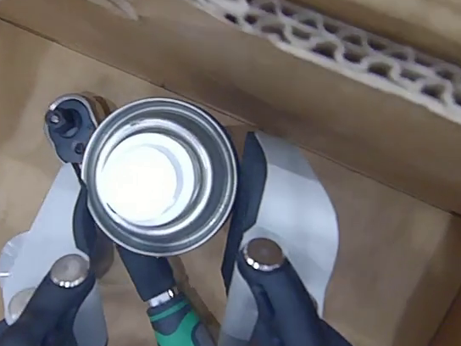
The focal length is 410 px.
Prompt: Exceeds 2 centimetres in width: the metal can? (yes/no)
Response: Yes.

Prompt: Tell me how far into the scene the metal can sits, measured from the camera. Report lengths in cm.
Response: 10.1

